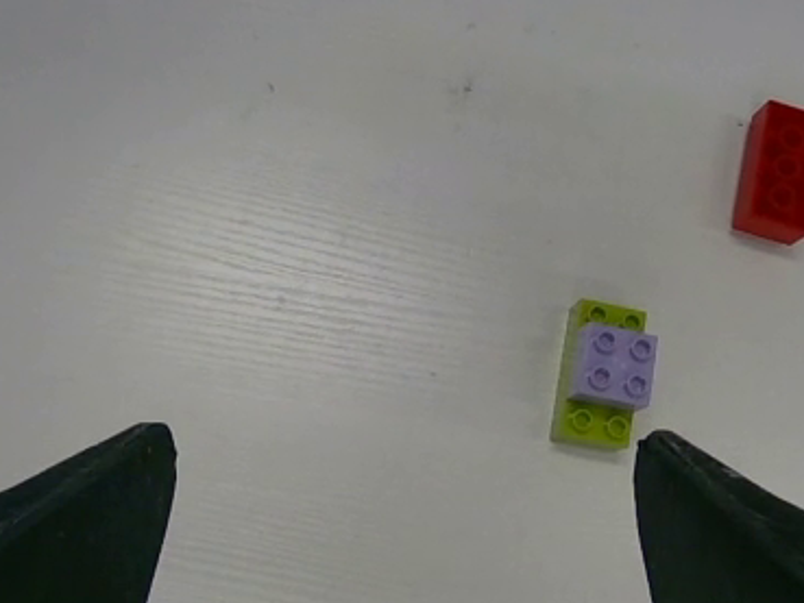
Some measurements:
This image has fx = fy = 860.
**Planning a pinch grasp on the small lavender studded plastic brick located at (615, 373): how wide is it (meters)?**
0.032

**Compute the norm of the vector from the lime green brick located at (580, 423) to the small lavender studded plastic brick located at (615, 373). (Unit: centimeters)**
2.9

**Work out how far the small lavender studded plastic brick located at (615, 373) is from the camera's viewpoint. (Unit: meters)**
0.363

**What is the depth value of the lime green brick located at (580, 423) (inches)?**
14.8

